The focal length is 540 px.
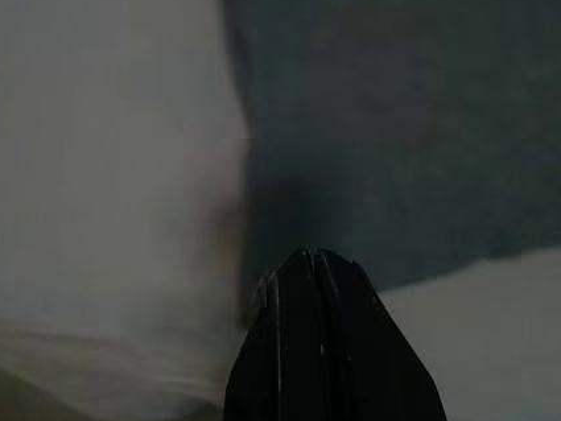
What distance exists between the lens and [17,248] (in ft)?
0.767

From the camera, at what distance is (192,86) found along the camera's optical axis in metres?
0.243

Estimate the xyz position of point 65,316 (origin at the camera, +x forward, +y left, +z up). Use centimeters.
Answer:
(23.7, 9.6, -4.7)

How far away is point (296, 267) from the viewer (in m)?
0.093

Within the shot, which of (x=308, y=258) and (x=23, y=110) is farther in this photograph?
(x=23, y=110)

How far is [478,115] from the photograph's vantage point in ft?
0.722

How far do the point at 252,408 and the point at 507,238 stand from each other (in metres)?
0.181

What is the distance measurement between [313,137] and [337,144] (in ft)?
0.034

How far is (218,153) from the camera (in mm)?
234

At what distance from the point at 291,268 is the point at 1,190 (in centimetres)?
19.8

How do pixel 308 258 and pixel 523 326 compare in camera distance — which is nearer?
pixel 308 258

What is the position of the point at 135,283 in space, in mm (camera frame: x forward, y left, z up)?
(226, 62, -31)

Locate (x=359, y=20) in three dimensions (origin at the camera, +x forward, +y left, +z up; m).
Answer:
(0.225, -0.033, 0.081)

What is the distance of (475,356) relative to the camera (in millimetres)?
216

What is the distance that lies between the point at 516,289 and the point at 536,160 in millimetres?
53

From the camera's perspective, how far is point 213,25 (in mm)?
241

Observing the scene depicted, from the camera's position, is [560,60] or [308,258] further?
[560,60]

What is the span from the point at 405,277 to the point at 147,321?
4.36 inches

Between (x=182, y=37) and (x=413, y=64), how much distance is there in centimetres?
10.6

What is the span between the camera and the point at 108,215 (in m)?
0.233

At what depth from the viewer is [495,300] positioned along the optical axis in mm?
219
